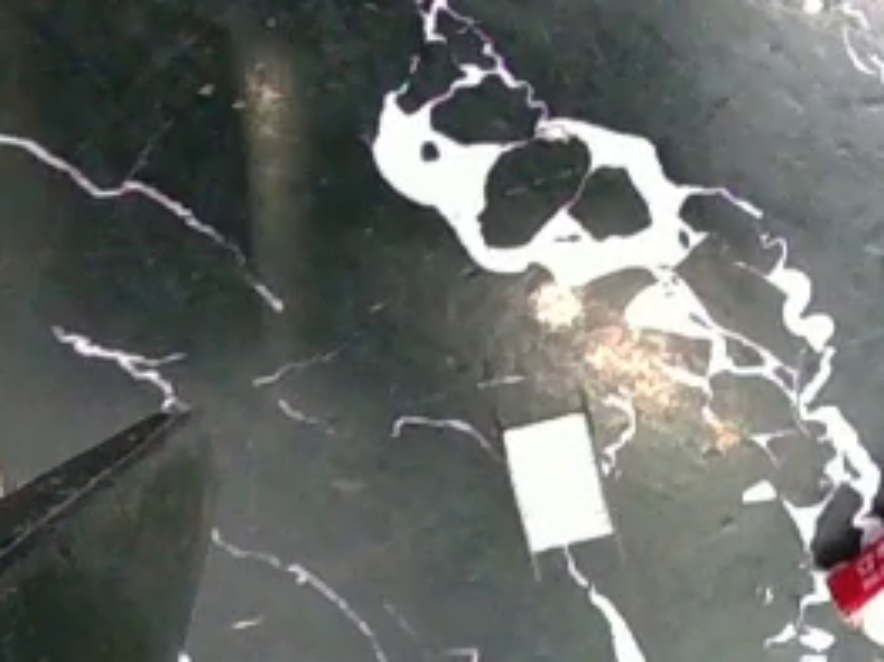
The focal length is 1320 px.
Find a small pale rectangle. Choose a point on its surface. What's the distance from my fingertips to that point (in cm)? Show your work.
Where the fingertips would meet: at (542, 441), depth: about 14.9 cm
Small pale rectangle: at (549, 458), depth: about 18.4 cm
Ahead = object depth - fingertip depth = 18.4 - 14.9 = 3.5 cm
Right of the fingertips: about 0.1 cm
Down from the fingertips: about 0.7 cm
Total distance = sqrt(ahead^2 + right^2 + down^2) = sqrt(3.5^2 + 0.1^2 + 0.7^2) = 3.6 cm
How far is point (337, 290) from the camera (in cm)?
17.1
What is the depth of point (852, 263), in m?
0.177
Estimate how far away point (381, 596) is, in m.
0.191
